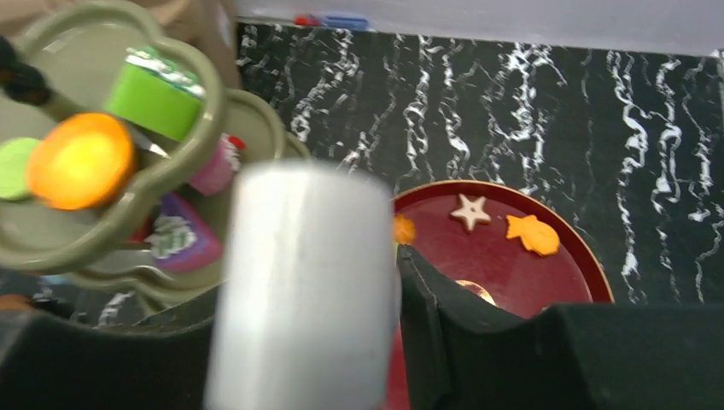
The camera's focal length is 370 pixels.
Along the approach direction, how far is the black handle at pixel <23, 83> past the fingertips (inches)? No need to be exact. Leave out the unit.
4
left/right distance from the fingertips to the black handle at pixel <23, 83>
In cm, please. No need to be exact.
18 to the left
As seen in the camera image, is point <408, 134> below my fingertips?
no
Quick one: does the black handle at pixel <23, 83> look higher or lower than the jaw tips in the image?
higher
